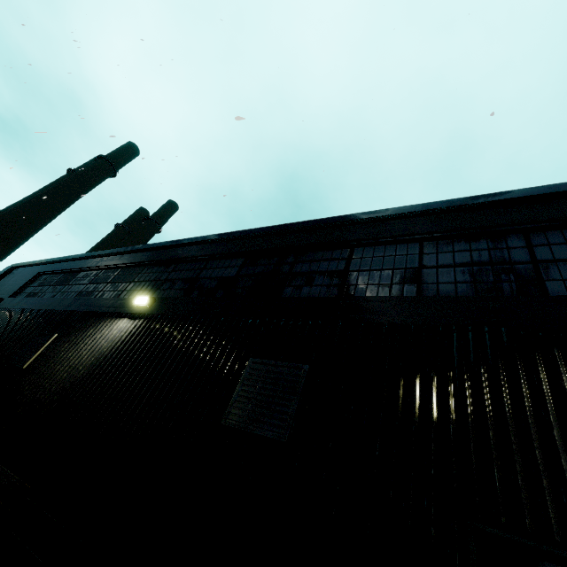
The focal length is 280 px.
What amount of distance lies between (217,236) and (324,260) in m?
3.46

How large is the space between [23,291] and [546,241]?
54.1ft

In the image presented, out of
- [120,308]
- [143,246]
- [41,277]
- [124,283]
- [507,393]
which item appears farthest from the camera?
[41,277]

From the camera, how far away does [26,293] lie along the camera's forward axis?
11.4 meters

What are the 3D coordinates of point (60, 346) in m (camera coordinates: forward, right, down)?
(7.02, -5.52, 1.57)

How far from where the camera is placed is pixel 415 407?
3115 millimetres

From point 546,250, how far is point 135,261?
9.86m

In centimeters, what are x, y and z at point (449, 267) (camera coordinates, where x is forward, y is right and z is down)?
(446, 261, -24)

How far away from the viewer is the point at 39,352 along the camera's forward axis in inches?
284

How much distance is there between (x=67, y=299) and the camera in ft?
29.6

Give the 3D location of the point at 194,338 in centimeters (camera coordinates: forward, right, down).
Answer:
(533, -167, 104)

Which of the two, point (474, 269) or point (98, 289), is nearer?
point (474, 269)

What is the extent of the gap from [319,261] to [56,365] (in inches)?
252

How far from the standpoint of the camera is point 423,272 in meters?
4.59

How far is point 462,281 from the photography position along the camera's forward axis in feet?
13.8

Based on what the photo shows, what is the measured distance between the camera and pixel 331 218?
6223 mm

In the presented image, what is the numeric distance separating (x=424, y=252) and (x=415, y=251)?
0.17 metres

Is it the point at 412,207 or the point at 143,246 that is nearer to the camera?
the point at 412,207

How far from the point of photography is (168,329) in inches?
230

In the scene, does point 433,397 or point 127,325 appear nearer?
point 433,397

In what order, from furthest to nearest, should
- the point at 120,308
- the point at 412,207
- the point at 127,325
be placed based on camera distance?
1. the point at 120,308
2. the point at 127,325
3. the point at 412,207

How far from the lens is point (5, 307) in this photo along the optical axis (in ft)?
35.1

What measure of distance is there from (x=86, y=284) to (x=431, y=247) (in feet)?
34.3
